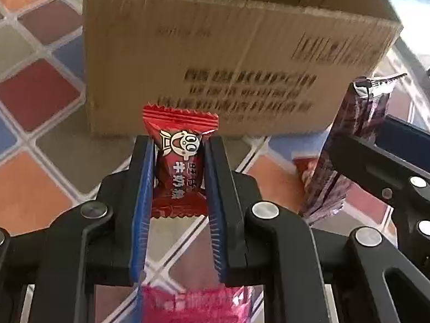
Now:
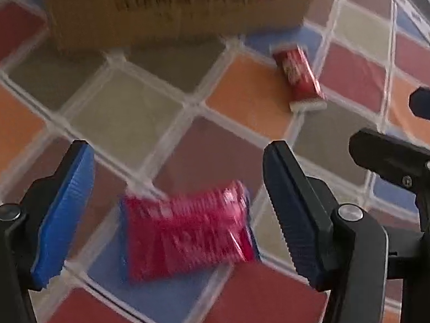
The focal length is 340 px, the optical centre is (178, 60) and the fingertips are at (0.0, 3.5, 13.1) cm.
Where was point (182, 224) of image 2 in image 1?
[192, 316]
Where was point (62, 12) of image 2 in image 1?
[103, 100]
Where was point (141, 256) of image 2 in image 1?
out of view
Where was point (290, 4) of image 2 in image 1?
[319, 115]
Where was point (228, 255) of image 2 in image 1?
out of view
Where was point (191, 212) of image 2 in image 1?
[202, 307]
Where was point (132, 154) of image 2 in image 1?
[155, 247]
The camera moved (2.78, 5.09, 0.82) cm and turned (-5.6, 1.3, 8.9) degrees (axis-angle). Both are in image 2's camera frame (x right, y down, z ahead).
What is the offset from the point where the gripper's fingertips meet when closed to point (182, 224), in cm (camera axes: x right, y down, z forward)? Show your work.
Same point in image 1: (192, 316)
Lens distortion: too large to triangulate
Depth by eye ≈ 18.4 cm
Right of the camera ≈ 0.2 cm
Down from the camera ≈ 9.6 cm
Offset = (right, down, depth) - fingertips = (0.2, 9.6, 18.4) - (0.0, 3.5, 13.1) = (0.2, 6.1, 5.3) cm
Is that point where the fingertips would close? no
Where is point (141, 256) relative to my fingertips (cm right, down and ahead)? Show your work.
Same point in image 1: out of view, so can't triangulate
Depth by eye ≈ 17.8 cm
Right of the camera ≈ -2.2 cm
Down from the camera ≈ 11.7 cm
Offset = (right, down, depth) - fingertips = (-2.2, 11.7, 17.8) - (0.0, 3.5, 13.1) = (-2.2, 8.2, 4.7) cm
Is that point where the fingertips would close? no
